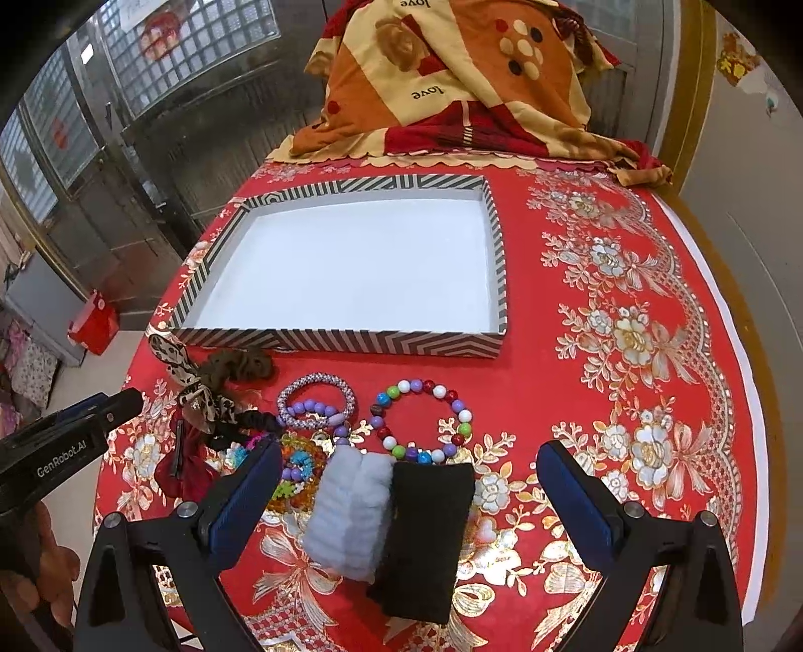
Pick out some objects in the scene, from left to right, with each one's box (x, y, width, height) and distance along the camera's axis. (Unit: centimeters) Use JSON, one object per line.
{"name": "leopard print scrunchie", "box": [148, 334, 89, 90], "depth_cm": 18.8}
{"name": "white striped box", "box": [168, 174, 339, 184], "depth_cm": 21.8}
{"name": "dark brown scrunchie", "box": [198, 349, 76, 45], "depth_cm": 23.4}
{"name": "colorful beaded bracelet", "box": [267, 434, 60, 80], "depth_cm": 20.1}
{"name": "braided grey bracelet", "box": [277, 373, 79, 57], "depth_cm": 21.6}

